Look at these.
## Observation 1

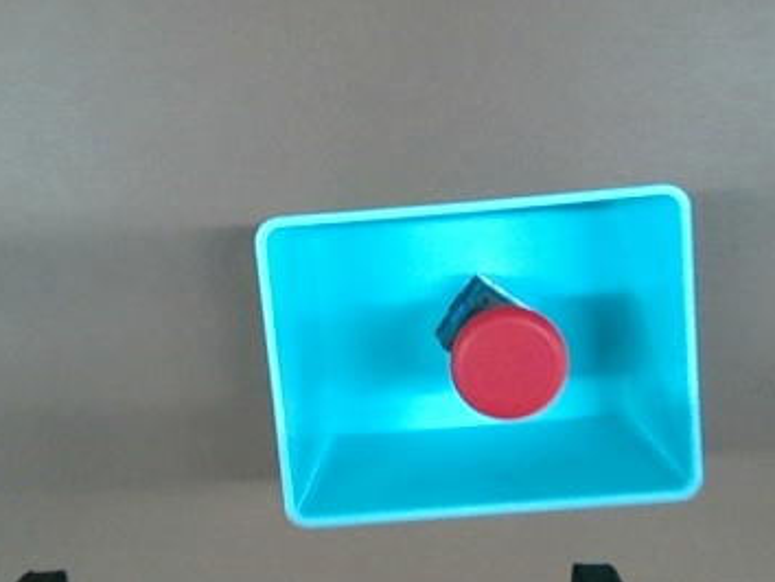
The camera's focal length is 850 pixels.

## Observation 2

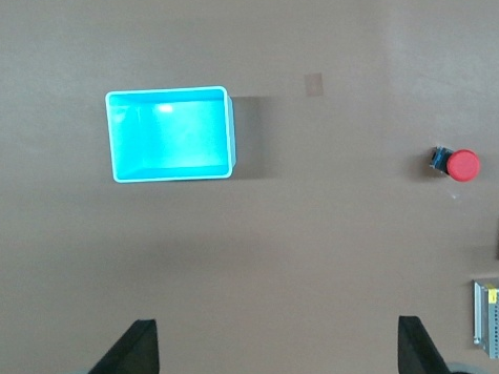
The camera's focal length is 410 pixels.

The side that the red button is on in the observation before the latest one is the right.
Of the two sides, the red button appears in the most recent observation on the right.
